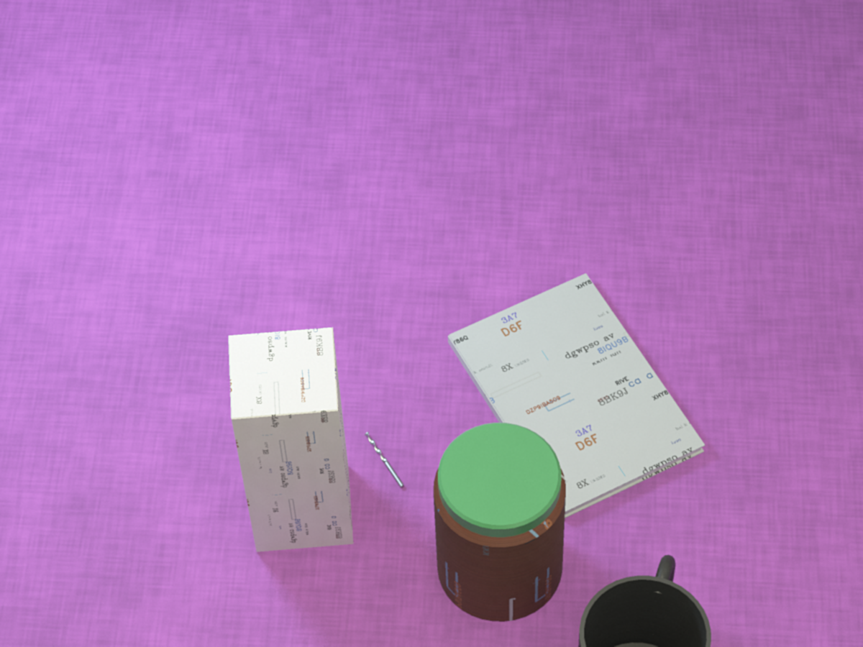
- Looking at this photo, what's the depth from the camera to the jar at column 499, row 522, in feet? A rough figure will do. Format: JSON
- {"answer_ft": 5}
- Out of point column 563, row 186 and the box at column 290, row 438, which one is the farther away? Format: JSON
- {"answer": "point column 563, row 186"}
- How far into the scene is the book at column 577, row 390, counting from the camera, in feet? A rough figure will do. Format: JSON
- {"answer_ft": 6}
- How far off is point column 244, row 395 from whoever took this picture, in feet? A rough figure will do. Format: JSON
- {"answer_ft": 5}
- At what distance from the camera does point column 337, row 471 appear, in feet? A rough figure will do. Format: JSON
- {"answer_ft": 5}
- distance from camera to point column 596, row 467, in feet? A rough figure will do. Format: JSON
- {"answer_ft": 5}
